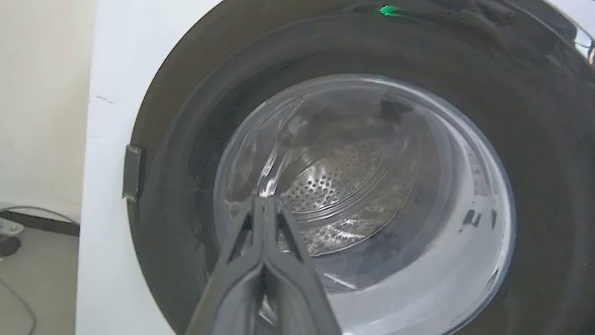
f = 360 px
> Give me the depth of the door at 542,224.
13.0 inches.
> Let me know how far beyond the surface at 103,320 the surface at 7,143 sits along the viewing direction.
16.8 inches.
> Calculate the distance from the door at 542,224 to the surface at 48,307.
35.7 inches.
> Out of the surface at 47,301 and the surface at 323,55, which is closer in?
The surface at 323,55.
> What margin of depth does the surface at 13,133 have over the surface at 48,307?
6.3 inches.
